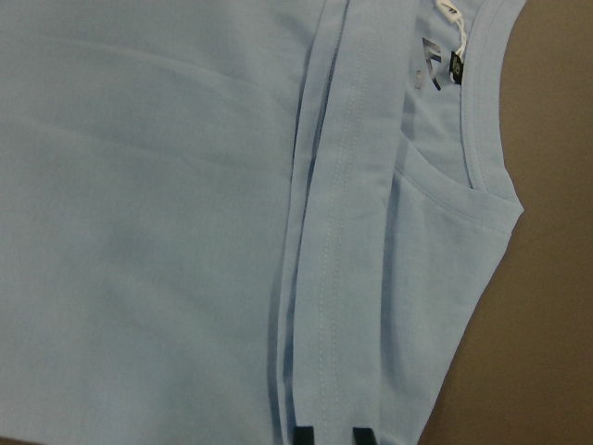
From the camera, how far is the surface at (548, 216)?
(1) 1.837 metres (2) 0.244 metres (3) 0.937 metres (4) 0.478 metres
2

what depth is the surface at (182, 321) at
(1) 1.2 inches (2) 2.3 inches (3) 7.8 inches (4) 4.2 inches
3

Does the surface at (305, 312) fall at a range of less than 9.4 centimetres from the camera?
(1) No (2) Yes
1

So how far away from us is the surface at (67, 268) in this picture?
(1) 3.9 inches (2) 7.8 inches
2

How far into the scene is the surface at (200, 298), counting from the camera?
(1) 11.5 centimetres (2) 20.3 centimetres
2

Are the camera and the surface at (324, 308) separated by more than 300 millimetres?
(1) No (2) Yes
1

